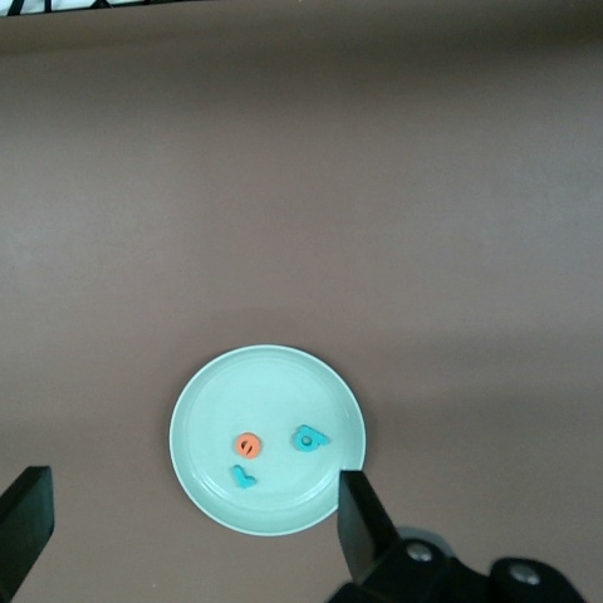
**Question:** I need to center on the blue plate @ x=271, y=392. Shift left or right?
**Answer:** right

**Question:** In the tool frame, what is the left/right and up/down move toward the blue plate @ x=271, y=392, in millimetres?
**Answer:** right: 56 mm, down: 72 mm

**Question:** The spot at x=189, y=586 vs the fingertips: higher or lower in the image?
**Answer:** lower

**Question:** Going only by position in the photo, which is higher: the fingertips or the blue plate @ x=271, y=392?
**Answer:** the blue plate @ x=271, y=392

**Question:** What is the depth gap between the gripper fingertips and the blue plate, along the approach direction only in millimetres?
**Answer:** 337 mm

